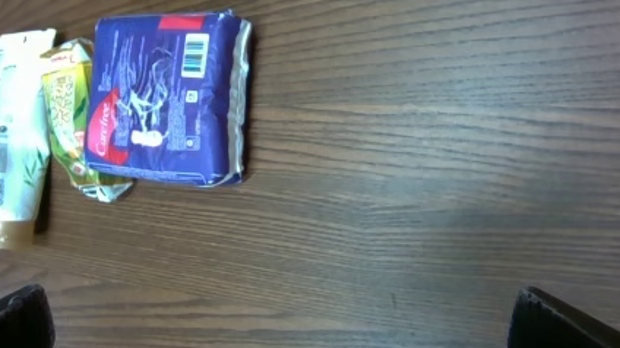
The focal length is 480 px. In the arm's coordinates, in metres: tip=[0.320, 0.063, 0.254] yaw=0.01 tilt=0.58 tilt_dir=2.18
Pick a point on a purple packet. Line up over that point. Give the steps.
Purple packet: pixel (167, 116)
Where the gripper would land: (409, 201)
Gap right in the image ≈ -0.169 m
Gap up in the image ≈ 0.063 m
Image right, in the arm's axes = (cos(yaw), sin(yaw)) = (cos(0.01), sin(0.01)) = (1.000, 0.010)
Image up, in the arm's axes = (-sin(yaw), cos(yaw)) = (-0.010, 1.000)
Move = gap right × image right + gap up × image up = -0.169 × (1.000, 0.010) + 0.063 × (-0.010, 1.000) = (-0.170, 0.061) m
Target = tip + move = (0.320, 0.063) + (-0.170, 0.061) = (0.150, 0.124) m
Distance to move = √((-0.170)² + 0.061²) = 0.181 m
Lined up before the move (within 0.02 m)? 0.181 ≥ 0.02, so no
